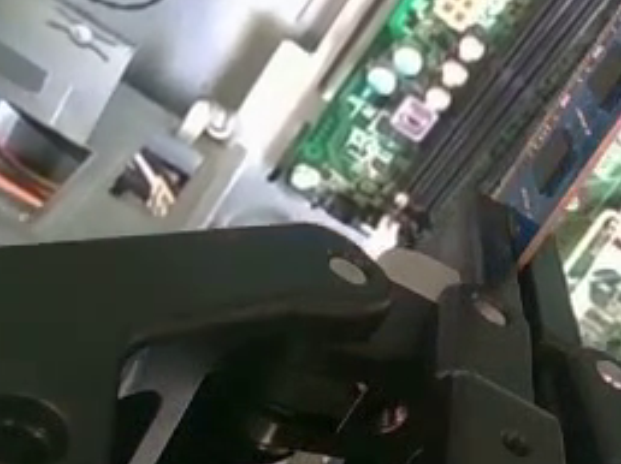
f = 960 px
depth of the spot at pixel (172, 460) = 104 mm
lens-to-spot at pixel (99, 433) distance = 74 mm
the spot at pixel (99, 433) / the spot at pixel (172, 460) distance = 31 mm
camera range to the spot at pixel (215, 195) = 295 mm
